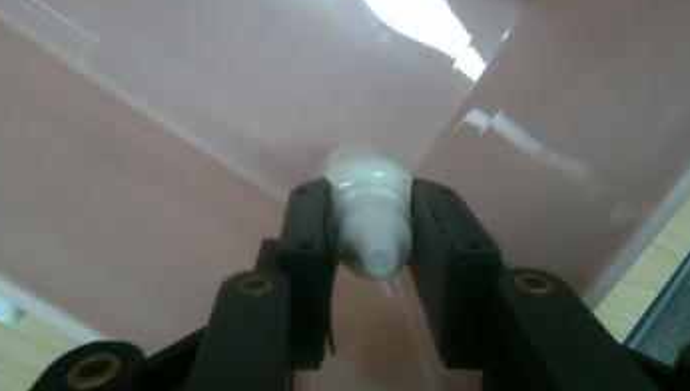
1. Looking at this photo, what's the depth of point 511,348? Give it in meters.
0.063
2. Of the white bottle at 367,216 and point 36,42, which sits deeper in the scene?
point 36,42
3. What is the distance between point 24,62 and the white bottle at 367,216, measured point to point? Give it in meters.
0.150
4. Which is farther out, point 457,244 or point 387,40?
point 387,40
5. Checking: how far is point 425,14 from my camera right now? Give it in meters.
0.177
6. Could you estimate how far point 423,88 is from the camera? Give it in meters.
0.184
